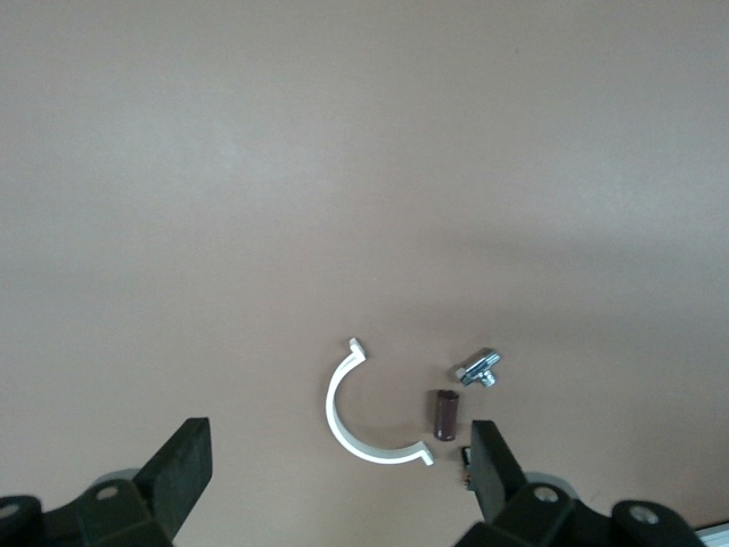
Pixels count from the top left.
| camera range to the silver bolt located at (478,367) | 57.0 cm |
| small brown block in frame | yes |
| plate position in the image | not in view |
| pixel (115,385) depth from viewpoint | 60.2 cm |
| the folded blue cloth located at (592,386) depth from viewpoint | not in frame |
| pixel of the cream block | not in view |
